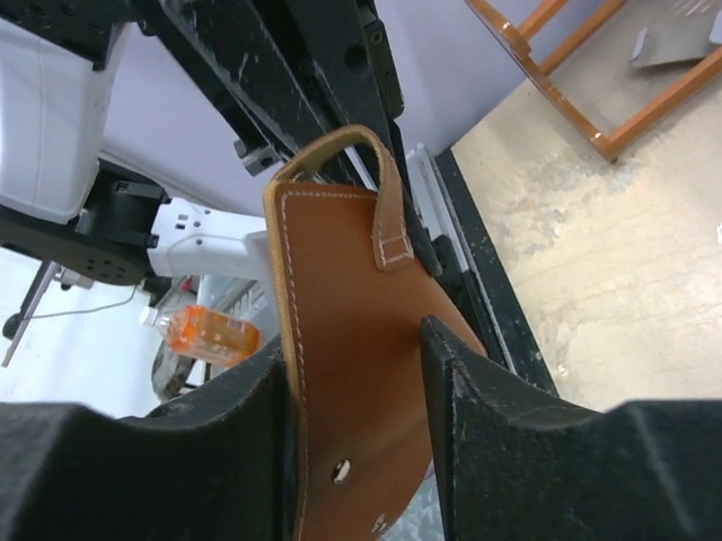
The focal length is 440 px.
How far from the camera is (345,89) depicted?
0.470ft

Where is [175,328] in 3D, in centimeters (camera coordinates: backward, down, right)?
(-76.2, 9.0, -33.4)

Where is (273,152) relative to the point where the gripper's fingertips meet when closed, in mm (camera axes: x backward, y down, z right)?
(-47, -71, -41)

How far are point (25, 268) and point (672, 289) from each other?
3065mm

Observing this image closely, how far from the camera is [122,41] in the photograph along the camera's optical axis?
0.815 feet

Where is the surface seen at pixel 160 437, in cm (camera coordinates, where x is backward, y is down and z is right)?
(-4.6, 1.7, -2.2)

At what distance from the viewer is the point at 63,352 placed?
2.395 metres

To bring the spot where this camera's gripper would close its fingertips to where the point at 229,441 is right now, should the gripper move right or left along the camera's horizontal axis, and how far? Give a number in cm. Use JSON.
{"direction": "left", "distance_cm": 2.0}

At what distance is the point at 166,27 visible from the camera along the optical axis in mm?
133

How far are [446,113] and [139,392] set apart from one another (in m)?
2.504

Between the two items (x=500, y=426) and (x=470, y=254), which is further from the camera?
(x=470, y=254)

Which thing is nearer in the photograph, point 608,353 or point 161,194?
point 608,353

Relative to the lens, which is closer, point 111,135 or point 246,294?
point 111,135

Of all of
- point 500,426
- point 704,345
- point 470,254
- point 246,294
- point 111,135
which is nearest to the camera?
point 500,426

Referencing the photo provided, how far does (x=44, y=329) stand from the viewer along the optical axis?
239.5 centimetres

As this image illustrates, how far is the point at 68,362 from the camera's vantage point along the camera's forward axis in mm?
2379

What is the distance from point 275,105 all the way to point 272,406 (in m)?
0.095

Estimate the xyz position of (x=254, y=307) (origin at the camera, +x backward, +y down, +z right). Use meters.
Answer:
(-0.932, 0.065, -0.240)

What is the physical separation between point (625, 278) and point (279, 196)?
0.380 meters

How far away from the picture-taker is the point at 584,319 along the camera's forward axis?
40.7cm

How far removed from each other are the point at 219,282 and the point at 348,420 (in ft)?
4.023

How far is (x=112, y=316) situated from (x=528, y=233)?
276.8 cm

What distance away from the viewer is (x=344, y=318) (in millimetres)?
121

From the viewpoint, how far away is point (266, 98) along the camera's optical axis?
5.47 inches

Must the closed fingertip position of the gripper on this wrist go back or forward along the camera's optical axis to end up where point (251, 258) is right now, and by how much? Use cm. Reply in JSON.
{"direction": "forward", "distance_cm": 26.1}

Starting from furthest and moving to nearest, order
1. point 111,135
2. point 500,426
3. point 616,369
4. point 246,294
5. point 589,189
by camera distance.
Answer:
point 246,294
point 111,135
point 589,189
point 616,369
point 500,426

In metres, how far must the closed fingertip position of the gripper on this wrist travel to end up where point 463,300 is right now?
0.380
